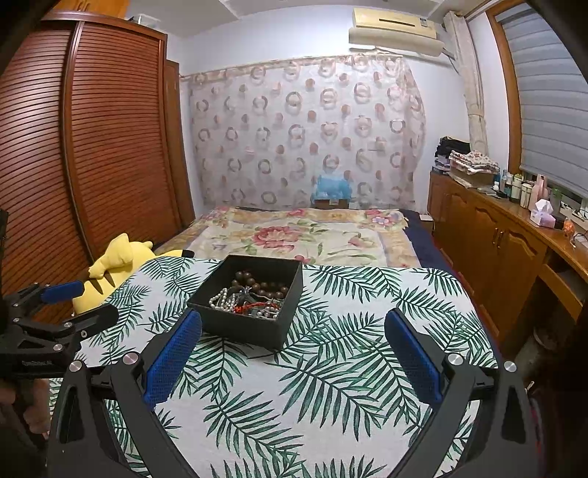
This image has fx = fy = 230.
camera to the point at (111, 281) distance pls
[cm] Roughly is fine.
59
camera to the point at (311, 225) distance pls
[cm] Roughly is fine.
133
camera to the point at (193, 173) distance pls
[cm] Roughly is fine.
222
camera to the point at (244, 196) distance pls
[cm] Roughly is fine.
225
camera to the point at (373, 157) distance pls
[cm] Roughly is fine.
187
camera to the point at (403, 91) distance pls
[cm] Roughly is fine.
151
